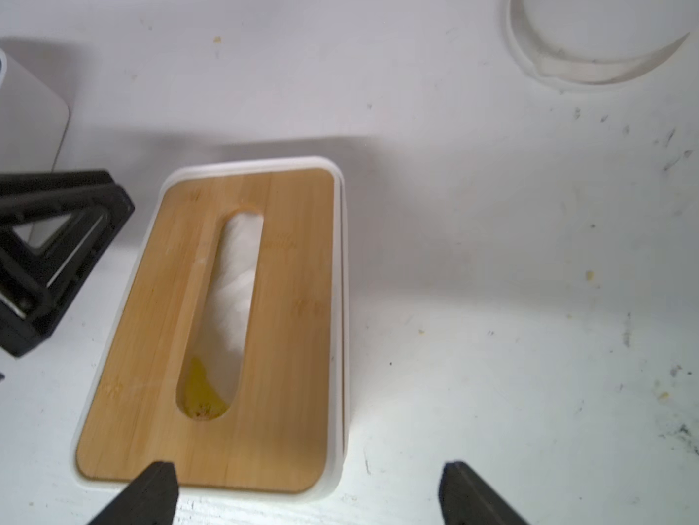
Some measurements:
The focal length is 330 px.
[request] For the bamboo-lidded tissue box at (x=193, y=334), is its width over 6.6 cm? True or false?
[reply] true
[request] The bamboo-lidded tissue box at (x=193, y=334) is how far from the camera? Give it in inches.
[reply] 7 in or so.
